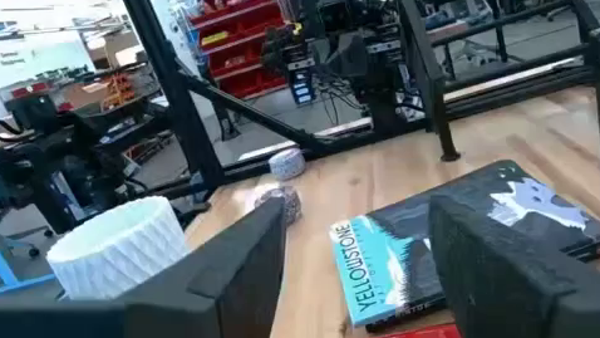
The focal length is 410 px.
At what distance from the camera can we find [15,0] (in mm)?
4367

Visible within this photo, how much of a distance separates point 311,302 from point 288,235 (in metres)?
0.15

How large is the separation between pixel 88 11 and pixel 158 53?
4.83 m

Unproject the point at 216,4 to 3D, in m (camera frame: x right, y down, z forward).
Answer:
(-0.931, -1.850, 4.502)

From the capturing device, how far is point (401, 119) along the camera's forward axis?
2.387 ft

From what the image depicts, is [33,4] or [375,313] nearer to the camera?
[375,313]

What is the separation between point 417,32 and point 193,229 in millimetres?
461

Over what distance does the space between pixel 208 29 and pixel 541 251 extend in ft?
16.12

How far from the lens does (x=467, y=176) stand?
0.44m

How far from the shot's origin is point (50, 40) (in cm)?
463.7

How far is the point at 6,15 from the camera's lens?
4.38 metres

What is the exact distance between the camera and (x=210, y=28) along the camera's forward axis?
15.046 feet

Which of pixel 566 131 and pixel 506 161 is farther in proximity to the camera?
pixel 566 131

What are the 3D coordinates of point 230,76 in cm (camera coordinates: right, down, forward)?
(-79.4, -107.5, 466.8)

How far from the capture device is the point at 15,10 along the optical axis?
4401 mm

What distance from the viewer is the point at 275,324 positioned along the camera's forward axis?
15.16 inches

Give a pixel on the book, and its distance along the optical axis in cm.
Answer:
(411, 243), 38.1 cm

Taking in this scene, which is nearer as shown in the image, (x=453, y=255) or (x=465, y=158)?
(x=453, y=255)
